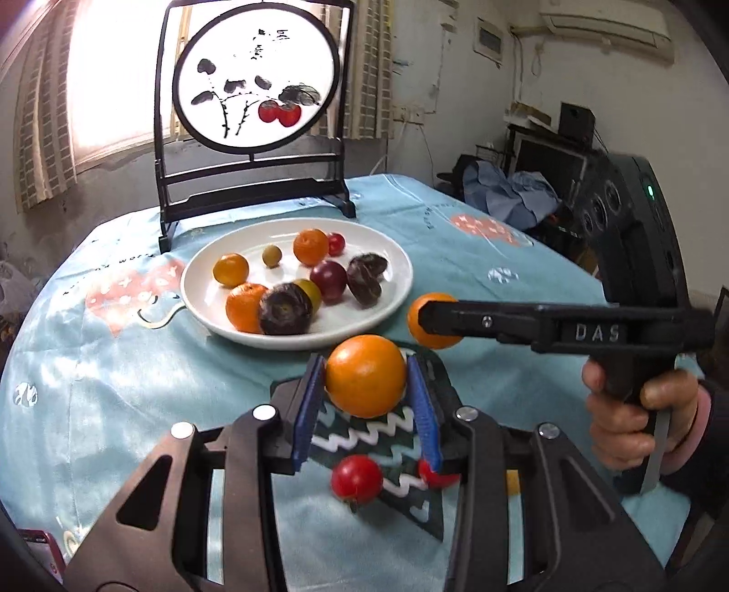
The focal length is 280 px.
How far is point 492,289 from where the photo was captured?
0.325 meters

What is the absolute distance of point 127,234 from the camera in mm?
404

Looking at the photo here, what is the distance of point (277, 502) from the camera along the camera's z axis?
12.7 cm

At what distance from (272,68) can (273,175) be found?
719mm

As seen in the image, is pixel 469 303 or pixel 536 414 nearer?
pixel 469 303

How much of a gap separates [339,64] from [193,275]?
42.4cm

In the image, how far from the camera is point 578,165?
3.320ft

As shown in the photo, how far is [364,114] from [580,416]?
1.089 metres

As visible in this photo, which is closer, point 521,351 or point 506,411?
point 506,411

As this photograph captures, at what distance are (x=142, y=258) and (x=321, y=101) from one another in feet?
1.305

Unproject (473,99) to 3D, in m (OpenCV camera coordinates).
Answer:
(0.610, -1.068, 1.225)

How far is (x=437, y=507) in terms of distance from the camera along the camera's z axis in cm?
13.0

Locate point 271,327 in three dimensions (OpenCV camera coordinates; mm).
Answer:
(-69, 29, 200)

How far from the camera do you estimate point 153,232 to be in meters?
0.419

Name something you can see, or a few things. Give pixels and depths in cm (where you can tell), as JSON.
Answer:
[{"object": "purple plum", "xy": [329, 279], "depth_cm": 26.7}, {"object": "orange", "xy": [366, 376], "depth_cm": 11.0}, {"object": "counter", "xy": [114, 364]}, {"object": "small green fruit", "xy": [271, 255], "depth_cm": 32.5}, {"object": "black-framed round painting stand", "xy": [255, 78], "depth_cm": 35.1}, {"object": "red cherry tomato", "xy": [336, 244], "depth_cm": 35.8}]

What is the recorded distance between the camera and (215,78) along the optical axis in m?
0.327

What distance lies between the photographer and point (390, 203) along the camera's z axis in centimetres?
56.7

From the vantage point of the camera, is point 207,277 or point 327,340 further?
point 207,277
